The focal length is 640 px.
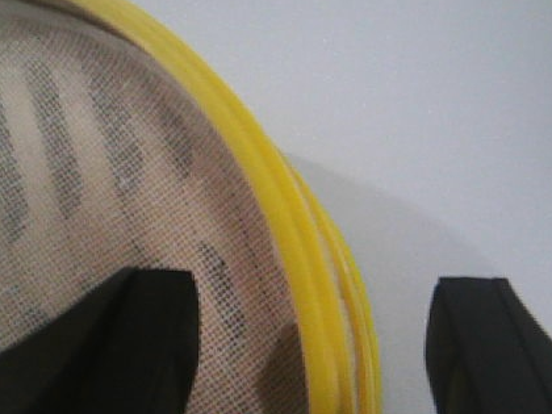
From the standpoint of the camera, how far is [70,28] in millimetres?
145

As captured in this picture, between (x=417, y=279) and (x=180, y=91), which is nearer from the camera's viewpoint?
(x=180, y=91)

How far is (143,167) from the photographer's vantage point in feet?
0.472

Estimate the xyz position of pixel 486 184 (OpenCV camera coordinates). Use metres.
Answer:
(0.080, -0.008, 0.241)

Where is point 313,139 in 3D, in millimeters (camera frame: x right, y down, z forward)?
(15, -27, 253)

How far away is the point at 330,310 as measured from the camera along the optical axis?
11.2cm

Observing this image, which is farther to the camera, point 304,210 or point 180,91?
point 180,91

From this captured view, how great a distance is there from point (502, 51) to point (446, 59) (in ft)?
0.073

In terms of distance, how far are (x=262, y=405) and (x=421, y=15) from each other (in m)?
0.180

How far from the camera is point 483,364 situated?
88mm

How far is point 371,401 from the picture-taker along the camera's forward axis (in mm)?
224

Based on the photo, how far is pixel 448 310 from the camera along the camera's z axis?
0.102 m

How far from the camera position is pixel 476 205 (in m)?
0.240

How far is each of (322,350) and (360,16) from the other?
182mm

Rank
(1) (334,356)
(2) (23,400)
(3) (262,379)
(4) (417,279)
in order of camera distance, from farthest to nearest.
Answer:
(4) (417,279) > (3) (262,379) > (1) (334,356) > (2) (23,400)

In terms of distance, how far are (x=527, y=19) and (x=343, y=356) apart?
0.191 m

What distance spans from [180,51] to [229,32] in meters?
0.146

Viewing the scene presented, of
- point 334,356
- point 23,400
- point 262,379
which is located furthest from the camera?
point 262,379

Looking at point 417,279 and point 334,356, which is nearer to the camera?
point 334,356

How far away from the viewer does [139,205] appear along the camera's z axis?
0.144m

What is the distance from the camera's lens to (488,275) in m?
0.236

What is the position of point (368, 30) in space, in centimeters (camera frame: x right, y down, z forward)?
(3.8, -7.2, 25.7)
